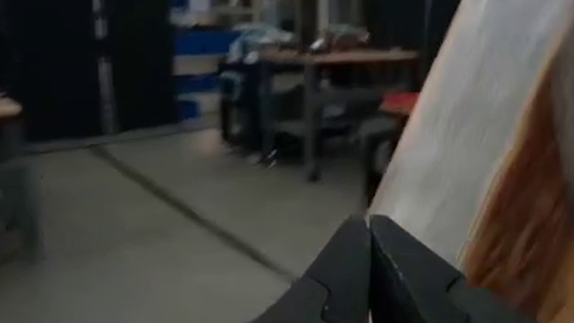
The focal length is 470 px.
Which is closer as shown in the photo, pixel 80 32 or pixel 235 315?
pixel 235 315

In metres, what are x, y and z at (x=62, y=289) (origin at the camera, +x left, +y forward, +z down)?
(1.030, 2.258, 0.591)

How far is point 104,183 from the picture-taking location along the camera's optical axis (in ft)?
11.885

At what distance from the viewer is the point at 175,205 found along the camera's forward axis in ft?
10.501

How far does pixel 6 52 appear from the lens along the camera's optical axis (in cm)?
398.4

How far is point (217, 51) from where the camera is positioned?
17.083 feet

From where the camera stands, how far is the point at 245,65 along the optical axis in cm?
395.9

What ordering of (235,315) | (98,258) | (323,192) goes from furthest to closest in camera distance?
(323,192)
(98,258)
(235,315)

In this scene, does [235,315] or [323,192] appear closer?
[235,315]

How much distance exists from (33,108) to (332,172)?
2.605 meters

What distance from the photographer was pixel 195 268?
7.913ft

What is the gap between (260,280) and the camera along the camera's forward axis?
2.305 metres

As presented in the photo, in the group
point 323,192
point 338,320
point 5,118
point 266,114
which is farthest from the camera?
point 266,114

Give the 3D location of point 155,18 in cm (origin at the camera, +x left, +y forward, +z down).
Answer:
(126.9, 466.5, -139.6)

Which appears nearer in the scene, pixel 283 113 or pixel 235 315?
pixel 235 315

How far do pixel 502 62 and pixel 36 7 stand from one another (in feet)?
15.154

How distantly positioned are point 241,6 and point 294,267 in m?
3.837

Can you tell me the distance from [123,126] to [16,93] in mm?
922

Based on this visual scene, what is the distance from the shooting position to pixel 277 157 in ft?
13.274

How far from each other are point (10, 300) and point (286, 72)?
8.205 ft

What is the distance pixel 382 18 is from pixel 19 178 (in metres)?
3.841

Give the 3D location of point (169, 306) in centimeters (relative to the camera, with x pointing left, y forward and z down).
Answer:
(51.2, 211.5, 63.9)

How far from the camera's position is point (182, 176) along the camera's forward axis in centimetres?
378.7
